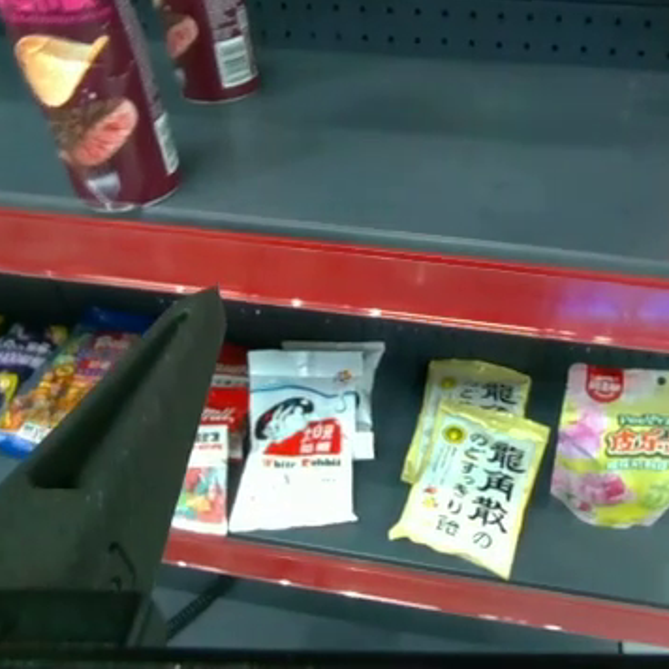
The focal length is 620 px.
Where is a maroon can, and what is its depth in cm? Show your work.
Position in the image: (76, 32)
Endpoints: (44, 109), (149, 68)
Size in pixels = √((149 − 44)² + (109 − 68)²) = 113 px
Physical size ≈ 6.0 cm
Distance = focal length × physical size / size in pixels = 620 × 6.0 / 113 = 32.9 cm
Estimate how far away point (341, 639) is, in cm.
99.8
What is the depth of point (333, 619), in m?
1.020
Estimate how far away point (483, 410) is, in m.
0.778
